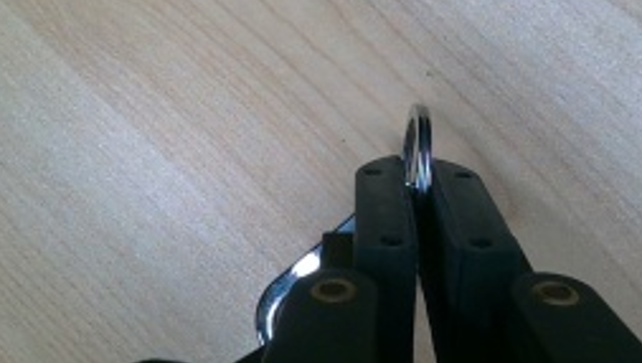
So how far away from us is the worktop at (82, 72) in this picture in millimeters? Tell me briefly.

Looking through the camera, the worktop at (82, 72) is about 135 millimeters away.

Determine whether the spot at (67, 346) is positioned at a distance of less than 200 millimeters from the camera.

Yes.

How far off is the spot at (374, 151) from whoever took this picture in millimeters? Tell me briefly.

The range from the camera to the spot at (374, 151) is 120 millimeters.

